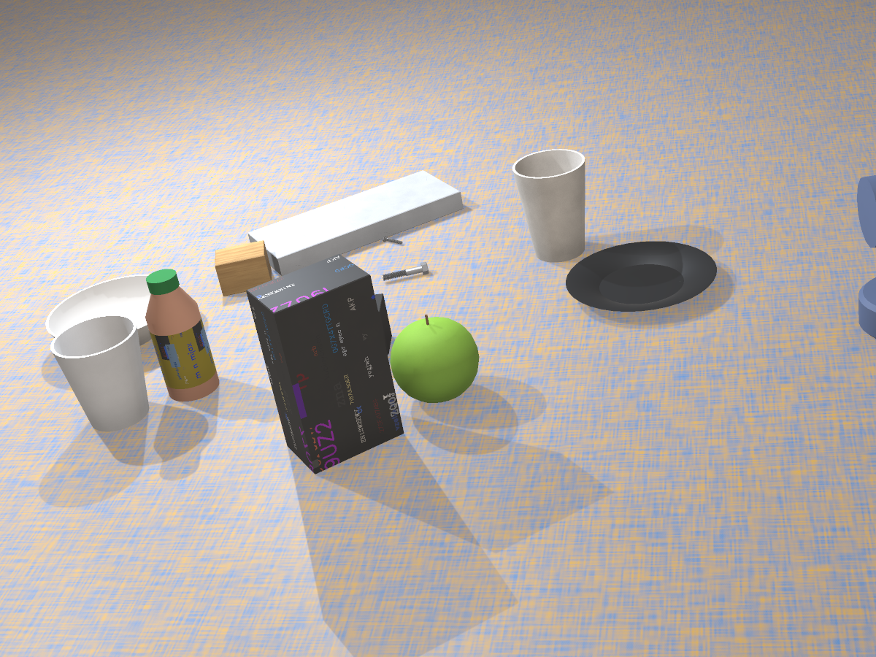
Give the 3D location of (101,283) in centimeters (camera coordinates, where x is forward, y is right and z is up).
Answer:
(151.4, -38.7, 5.2)

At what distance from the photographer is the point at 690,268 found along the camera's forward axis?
1.37 meters

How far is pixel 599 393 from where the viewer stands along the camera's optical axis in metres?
1.21

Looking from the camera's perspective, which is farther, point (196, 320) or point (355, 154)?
point (355, 154)

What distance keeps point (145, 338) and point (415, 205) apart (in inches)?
14.85

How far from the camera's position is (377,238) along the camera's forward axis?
5.200ft

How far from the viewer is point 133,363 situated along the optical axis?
127.6 centimetres

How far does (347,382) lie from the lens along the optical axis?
1153mm

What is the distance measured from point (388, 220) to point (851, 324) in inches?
22.79

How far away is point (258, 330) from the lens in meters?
1.16

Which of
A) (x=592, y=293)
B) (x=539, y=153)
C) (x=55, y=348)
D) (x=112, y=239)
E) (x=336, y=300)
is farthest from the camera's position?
(x=112, y=239)

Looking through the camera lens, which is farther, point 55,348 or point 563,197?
point 563,197

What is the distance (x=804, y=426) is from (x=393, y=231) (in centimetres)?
63.5

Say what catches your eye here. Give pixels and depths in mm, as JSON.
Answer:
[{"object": "box", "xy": [356, 221], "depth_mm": 1587}, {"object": "bottle", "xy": [179, 339], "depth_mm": 1290}]

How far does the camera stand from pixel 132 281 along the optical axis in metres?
1.52

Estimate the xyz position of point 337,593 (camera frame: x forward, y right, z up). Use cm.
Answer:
(102.3, -7.8, -20.6)

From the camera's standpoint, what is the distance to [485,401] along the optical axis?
123.1 centimetres

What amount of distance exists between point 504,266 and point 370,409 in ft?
1.16
